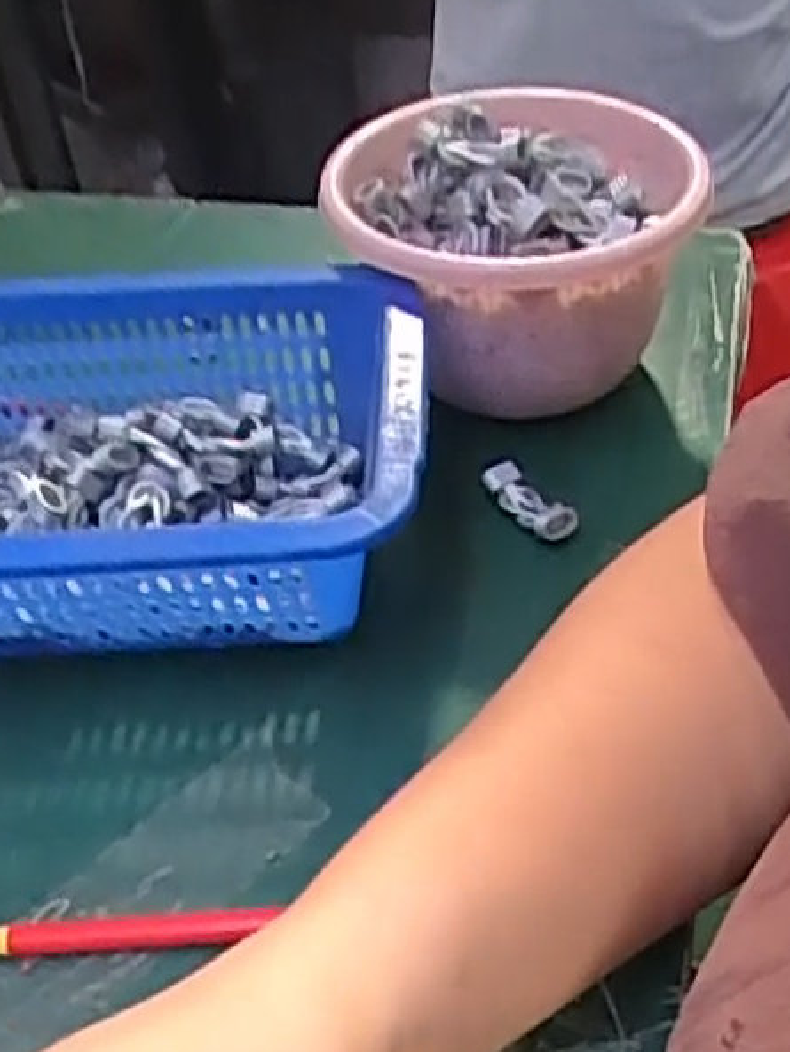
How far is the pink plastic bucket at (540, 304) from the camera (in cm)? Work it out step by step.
Opposite edges: (318, 207), (709, 207)
Actual size: about 16.2 cm
Size in the image = 709 - 318 = 391 px
Focal length: about 1210 px
Depth = focal length * actual size / size in the image = 1210 * 16.2 / 391 = 50.1 cm
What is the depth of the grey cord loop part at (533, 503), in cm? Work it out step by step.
Opposite edges: (485, 467), (572, 536)
Actual size: about 4.3 cm
Size in the image = sqrt((572 - 485)^2 + (536 - 467)^2) = 111 px
Depth = focal length * actual size / size in the image = 1210 * 4.3 / 111 = 46.9 cm
